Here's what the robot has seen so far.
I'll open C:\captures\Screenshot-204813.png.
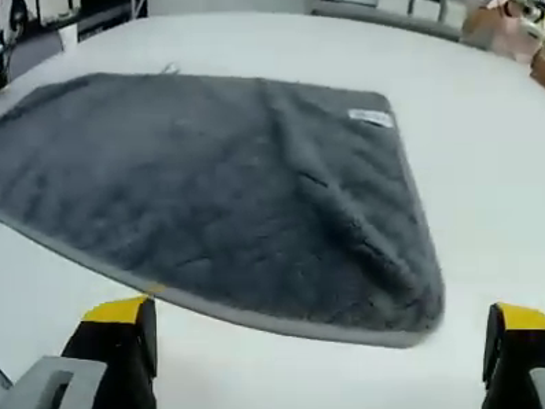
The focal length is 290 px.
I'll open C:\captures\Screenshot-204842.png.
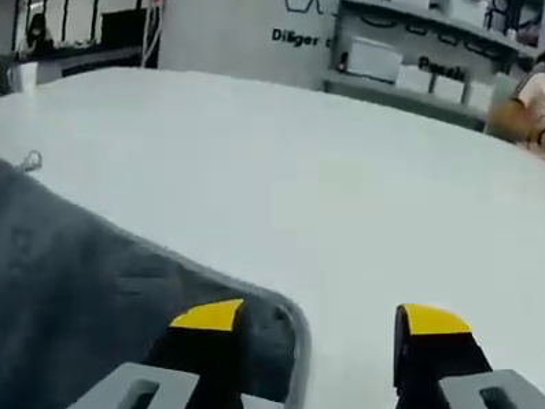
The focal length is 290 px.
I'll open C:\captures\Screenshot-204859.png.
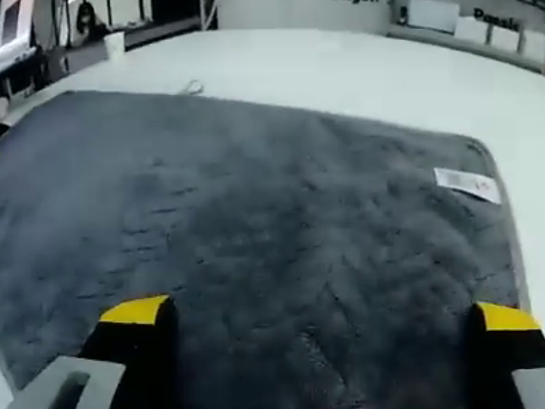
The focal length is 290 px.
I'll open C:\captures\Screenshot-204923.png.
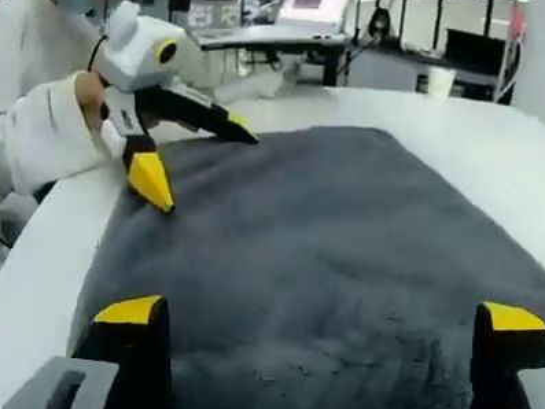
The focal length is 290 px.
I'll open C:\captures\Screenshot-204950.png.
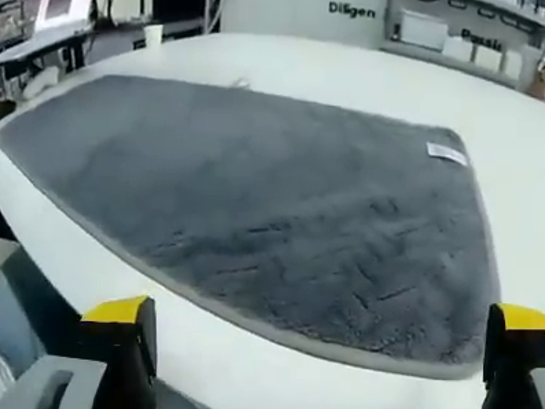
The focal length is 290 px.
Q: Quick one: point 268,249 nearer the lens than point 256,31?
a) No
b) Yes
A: b
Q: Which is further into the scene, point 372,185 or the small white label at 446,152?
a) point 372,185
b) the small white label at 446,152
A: b
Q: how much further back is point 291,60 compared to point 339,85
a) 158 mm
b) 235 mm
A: a
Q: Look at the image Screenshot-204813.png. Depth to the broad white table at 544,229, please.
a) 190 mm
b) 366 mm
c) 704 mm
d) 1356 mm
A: a
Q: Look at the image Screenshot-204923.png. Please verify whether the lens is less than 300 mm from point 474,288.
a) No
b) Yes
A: b
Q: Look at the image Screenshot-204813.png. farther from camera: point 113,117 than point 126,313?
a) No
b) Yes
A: b
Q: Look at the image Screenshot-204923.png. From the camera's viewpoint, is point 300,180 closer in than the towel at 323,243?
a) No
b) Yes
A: a
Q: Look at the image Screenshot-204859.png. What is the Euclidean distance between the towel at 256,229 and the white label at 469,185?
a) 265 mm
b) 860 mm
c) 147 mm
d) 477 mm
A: c
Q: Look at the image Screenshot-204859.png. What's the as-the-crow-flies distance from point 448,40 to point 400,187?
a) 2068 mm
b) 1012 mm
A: a
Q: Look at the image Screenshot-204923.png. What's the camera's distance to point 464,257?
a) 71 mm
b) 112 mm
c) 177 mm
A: c
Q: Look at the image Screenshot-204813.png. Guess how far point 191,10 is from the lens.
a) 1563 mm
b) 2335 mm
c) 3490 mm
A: b
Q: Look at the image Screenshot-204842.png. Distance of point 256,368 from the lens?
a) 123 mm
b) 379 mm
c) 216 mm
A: a
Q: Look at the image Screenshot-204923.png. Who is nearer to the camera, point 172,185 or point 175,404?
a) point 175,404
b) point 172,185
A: a
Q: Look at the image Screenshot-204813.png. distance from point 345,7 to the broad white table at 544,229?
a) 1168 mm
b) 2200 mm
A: b
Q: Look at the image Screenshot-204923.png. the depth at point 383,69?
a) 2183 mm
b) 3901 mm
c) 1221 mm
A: a
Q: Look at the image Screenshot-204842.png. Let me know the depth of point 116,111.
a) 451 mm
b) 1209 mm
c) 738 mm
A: a
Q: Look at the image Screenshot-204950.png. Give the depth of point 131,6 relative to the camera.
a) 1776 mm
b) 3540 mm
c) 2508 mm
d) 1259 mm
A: b
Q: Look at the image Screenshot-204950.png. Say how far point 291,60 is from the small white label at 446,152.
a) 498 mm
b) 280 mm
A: a
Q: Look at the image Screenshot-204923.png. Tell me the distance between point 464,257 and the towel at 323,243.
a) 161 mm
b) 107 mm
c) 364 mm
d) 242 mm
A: b
